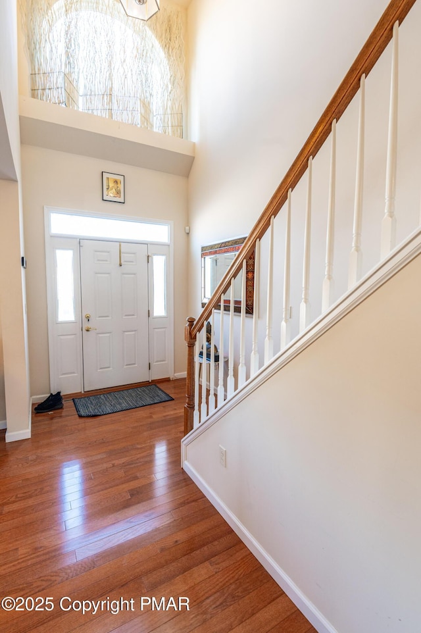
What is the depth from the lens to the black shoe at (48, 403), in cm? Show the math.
Opposite edges: (34, 408), (63, 400)
Real size parallel to the image plane ≈ 36.1 cm
Apparent size = √((63 − 34)² + (408 − 400)²) = 30 px
Focal length ≈ 290 px
Distance = focal length × real size / apparent size = 290 × 36.1 / 30 = 349.0 cm
